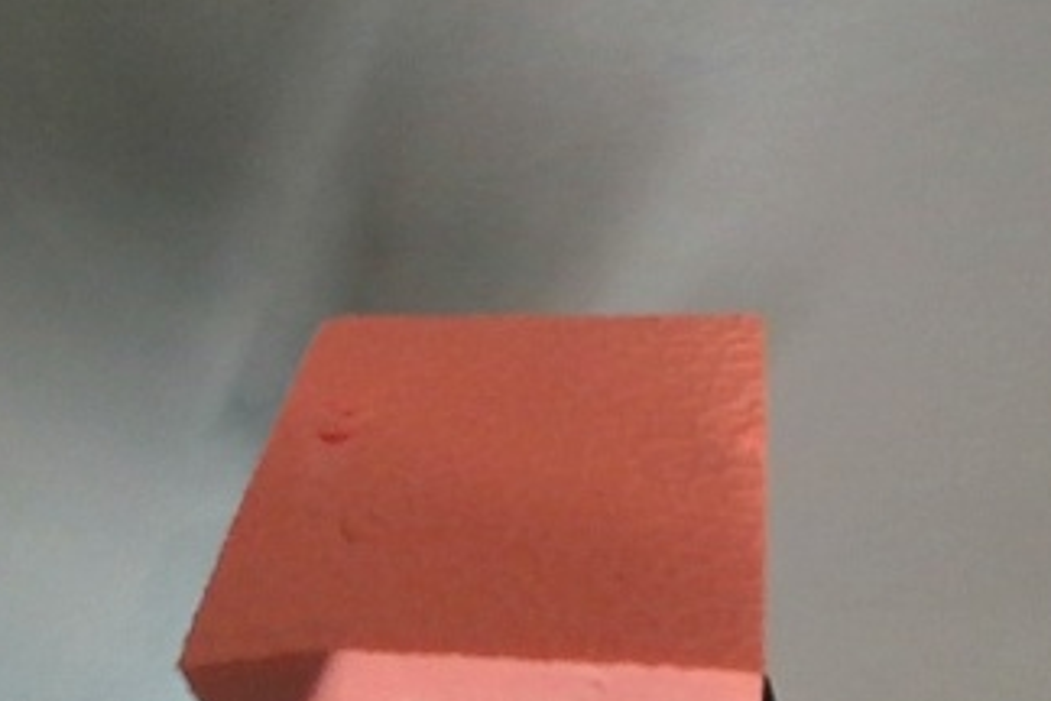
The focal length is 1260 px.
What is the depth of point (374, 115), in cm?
32.8
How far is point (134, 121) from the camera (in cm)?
34.4
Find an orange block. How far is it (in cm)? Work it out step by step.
Location: (484, 605)
Endpoints: (186, 655), (760, 663)
Apparent size = √((760 - 186)² + (663 - 655)²) = 574 px
Actual size ≈ 5.7 cm
Depth = focal length · actual size / apparent size = 1260 · 5.7 / 574 = 12.5 cm
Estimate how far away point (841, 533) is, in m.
0.419
